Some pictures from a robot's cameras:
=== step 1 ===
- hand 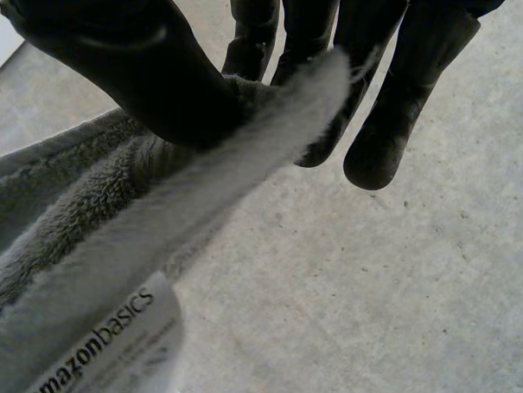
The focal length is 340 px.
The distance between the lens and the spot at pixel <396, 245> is 66.9 centimeters.
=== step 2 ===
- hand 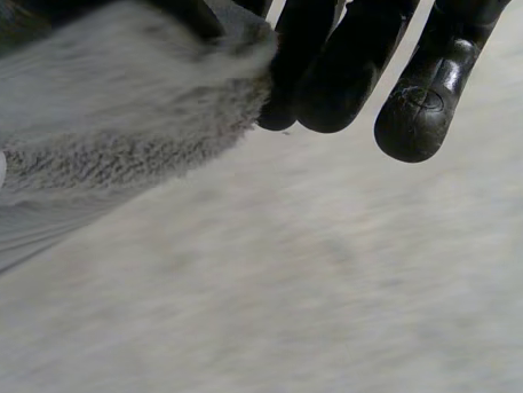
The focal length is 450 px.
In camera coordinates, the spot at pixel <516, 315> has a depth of 57.9 centimeters.
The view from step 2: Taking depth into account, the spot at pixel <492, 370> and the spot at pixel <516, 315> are 7.6 centimeters apart.
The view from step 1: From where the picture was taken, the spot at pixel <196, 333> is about 71.6 centimeters away.
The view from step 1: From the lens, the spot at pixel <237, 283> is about 71.2 centimeters away.
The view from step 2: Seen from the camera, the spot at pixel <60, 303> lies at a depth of 54.8 centimeters.
